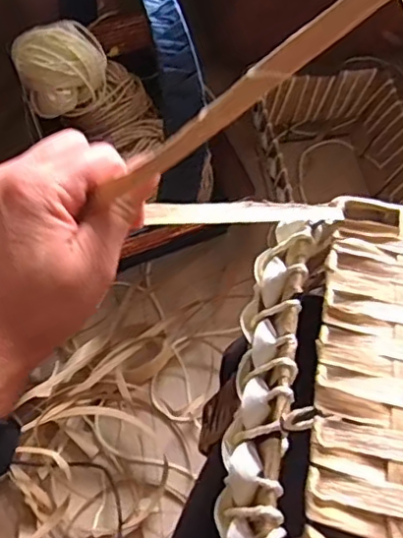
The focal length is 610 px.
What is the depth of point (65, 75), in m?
0.940
